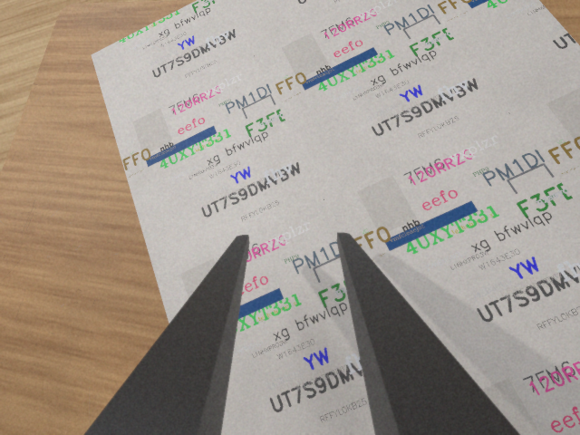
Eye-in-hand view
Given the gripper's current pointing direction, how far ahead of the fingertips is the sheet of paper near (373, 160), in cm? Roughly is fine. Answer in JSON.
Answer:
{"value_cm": 3}
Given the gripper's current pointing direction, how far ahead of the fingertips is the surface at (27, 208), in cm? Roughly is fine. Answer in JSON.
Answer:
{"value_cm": 5}
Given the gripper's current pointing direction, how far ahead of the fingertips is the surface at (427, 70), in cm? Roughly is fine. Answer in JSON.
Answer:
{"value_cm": 6}
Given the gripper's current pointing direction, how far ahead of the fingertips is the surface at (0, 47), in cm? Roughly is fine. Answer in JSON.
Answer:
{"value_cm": 13}
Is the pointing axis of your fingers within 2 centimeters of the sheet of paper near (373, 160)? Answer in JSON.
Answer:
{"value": false}
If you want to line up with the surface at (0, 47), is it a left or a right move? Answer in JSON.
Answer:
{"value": "left"}
